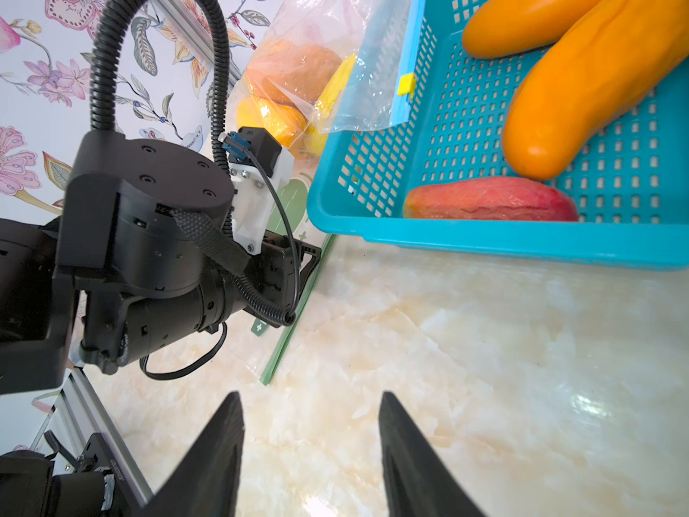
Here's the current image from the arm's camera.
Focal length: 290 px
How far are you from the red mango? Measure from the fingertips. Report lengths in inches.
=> 7.5
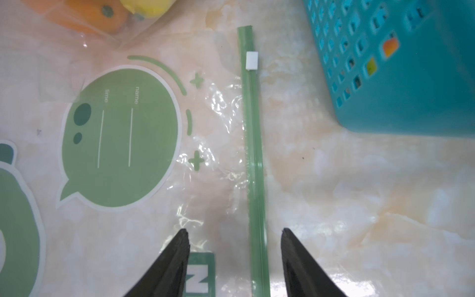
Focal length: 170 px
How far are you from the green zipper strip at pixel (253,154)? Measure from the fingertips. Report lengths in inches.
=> 2.2
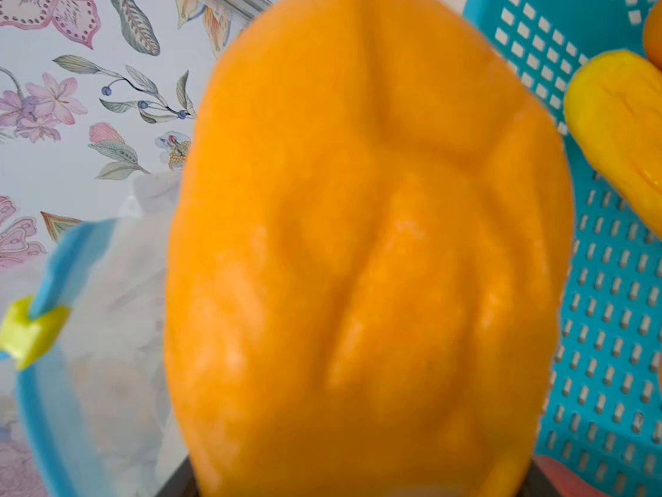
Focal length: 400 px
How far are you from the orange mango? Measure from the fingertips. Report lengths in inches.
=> 2.3
